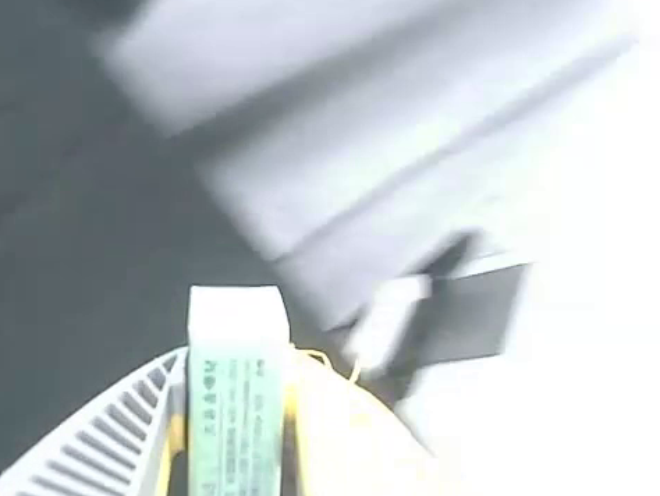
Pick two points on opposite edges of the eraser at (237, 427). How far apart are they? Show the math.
True size ≈ 1.8 cm
Endpoints: (187, 426), (283, 429)
Apparent size = √((283 − 187)² + (429 − 426)²) = 96 px
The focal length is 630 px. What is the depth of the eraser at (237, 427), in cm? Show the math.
Depth = focal length × true size / apparent size = 630 × 1.8 / 96 = 11.8 cm
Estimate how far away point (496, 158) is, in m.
0.505
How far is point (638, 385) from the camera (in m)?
0.910
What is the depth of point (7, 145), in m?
0.359
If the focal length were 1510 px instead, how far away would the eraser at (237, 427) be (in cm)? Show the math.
Depth = focal length × true size / apparent size = 1510 × 1.8 / 96 = 28.3 cm
